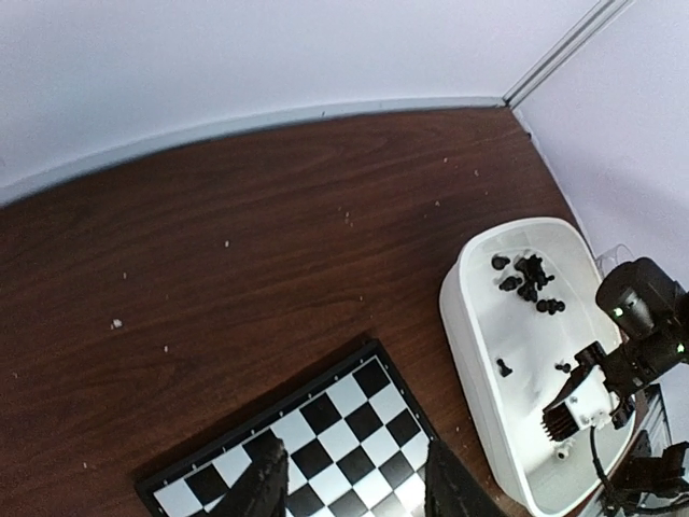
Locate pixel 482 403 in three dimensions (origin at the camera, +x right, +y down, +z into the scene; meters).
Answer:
(0.134, 0.140, 0.345)

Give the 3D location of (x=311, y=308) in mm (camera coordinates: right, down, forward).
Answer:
(-44, 40, 370)

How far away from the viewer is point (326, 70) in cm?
41.7

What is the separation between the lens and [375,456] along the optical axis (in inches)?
12.82

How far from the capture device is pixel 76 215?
1.004 feet

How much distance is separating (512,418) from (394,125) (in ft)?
1.442

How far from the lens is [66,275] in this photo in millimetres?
285

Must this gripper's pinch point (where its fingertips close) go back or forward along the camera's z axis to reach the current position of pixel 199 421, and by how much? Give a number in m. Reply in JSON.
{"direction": "forward", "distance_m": 0.201}

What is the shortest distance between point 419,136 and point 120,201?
41.5cm

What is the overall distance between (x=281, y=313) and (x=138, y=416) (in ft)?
0.574

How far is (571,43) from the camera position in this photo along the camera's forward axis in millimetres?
512

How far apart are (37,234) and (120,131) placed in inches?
5.86

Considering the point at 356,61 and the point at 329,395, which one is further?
the point at 356,61

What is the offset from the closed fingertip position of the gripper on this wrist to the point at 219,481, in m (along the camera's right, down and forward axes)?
(-0.120, 0.135, 0.175)

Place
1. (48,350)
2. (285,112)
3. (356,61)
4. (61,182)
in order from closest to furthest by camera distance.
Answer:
(48,350) → (61,182) → (356,61) → (285,112)

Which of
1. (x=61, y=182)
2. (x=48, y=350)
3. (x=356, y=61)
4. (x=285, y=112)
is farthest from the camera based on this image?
(x=285, y=112)

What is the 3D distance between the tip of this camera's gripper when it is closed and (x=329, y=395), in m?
0.248

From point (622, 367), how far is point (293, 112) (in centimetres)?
50.9

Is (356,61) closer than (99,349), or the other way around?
(99,349)

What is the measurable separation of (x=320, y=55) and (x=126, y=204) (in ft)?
0.924

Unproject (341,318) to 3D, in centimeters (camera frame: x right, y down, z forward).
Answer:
(-1.3, 5.1, 37.9)

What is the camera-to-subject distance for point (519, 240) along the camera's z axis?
46.9 cm

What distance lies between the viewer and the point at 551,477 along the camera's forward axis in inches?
15.16

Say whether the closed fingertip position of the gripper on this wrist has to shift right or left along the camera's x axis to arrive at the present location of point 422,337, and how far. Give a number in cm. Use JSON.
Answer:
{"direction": "right", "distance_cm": 7.7}

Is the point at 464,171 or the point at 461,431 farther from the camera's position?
the point at 464,171

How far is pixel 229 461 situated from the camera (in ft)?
0.913

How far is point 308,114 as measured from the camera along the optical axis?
46.4 cm
